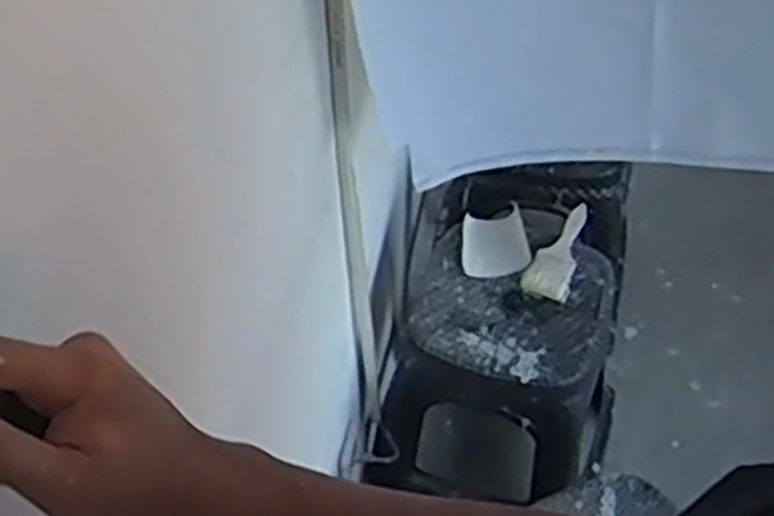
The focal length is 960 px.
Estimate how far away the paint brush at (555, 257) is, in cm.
148.9
